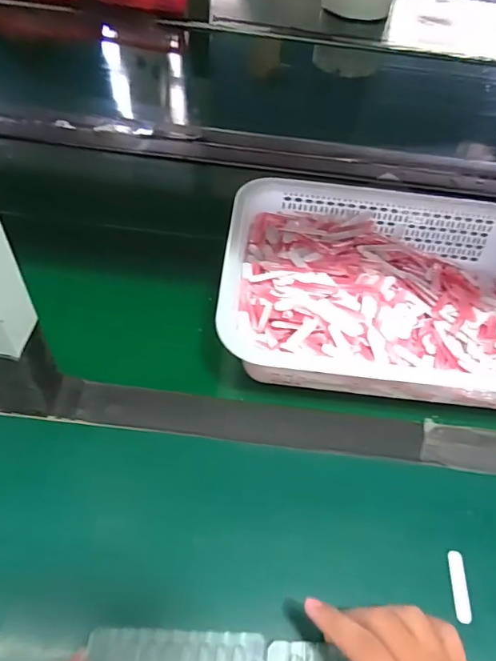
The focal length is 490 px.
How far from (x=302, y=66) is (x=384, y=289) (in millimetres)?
984

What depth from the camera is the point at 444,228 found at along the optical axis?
592 mm

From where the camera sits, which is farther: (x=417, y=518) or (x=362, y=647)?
(x=417, y=518)

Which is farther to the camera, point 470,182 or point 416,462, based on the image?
point 470,182

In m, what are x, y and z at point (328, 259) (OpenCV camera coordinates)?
(0.085, -0.074, 0.516)

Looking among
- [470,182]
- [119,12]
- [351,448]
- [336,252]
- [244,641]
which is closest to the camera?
[244,641]

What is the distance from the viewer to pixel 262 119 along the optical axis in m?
1.308

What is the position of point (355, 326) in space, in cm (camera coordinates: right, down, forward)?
(10.2, -0.4, 45.9)

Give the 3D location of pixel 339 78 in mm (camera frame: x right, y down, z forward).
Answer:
(232, -632, 1245)

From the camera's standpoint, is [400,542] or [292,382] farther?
[292,382]

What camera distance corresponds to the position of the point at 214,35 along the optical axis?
108.6cm

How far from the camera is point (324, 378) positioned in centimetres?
46.4

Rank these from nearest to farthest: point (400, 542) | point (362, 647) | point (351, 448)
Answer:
1. point (362, 647)
2. point (400, 542)
3. point (351, 448)

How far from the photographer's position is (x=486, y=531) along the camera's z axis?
40.9cm

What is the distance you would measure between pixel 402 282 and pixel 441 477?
0.674ft

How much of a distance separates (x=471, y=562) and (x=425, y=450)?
9.9 cm

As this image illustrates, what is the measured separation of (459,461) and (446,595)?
0.125 metres

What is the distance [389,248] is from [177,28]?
87.2cm

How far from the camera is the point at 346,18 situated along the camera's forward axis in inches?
45.10

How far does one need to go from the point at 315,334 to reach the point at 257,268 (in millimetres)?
113

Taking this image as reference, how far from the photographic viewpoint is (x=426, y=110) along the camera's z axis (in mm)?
1340

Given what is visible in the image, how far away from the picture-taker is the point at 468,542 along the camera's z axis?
0.401 m

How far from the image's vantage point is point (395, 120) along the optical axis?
1.333m
